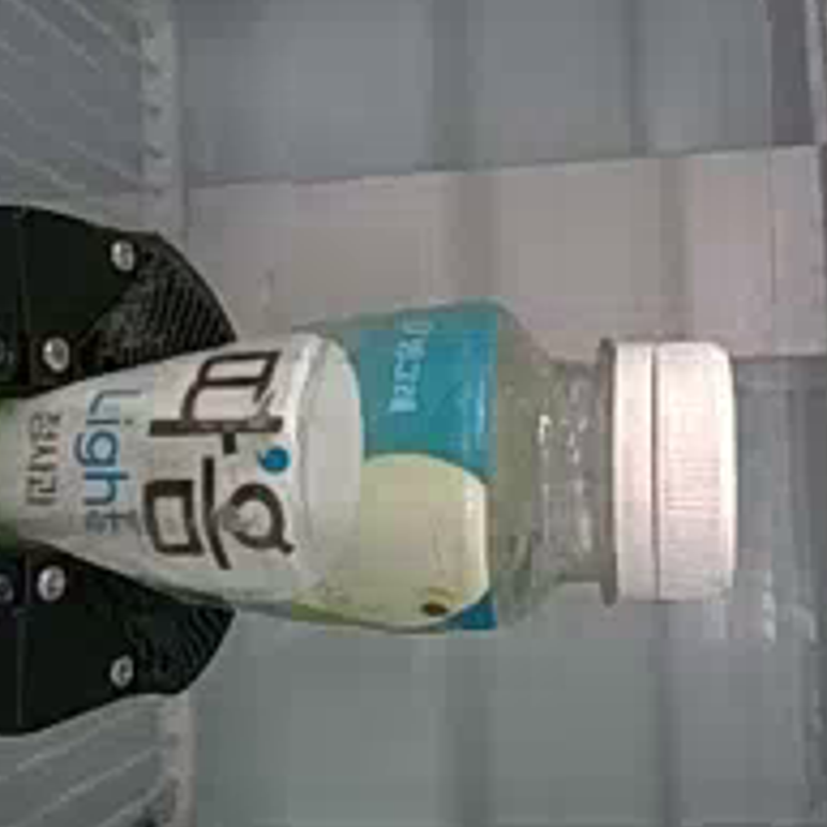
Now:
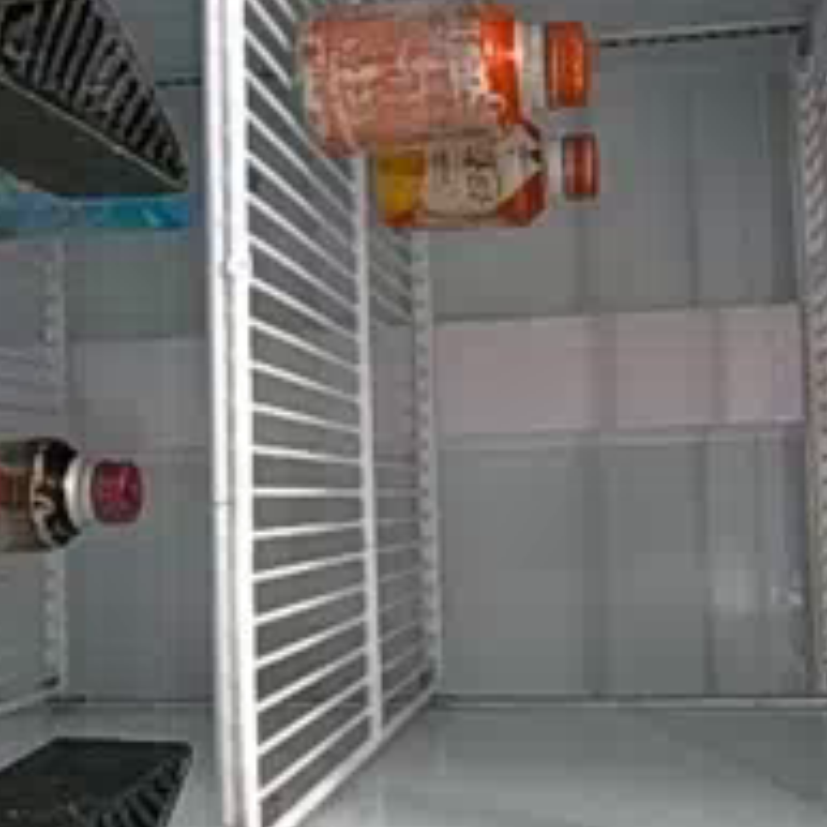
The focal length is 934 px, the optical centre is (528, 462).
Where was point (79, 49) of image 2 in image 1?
moved
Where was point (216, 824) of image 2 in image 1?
out of view
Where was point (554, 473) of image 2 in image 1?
hidden
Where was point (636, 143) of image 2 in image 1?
out of view
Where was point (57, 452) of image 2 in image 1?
out of view
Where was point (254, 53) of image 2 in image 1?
out of view
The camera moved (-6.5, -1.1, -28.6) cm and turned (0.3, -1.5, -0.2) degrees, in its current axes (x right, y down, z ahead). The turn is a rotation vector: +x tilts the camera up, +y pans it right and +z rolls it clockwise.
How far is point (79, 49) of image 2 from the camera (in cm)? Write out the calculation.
Match in image 1: it moved, so can't triangulate
Depth by eye: about 13.7 cm
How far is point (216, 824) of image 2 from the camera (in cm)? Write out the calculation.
Match in image 1: out of view, so can't triangulate
Depth by eye: about 41.4 cm
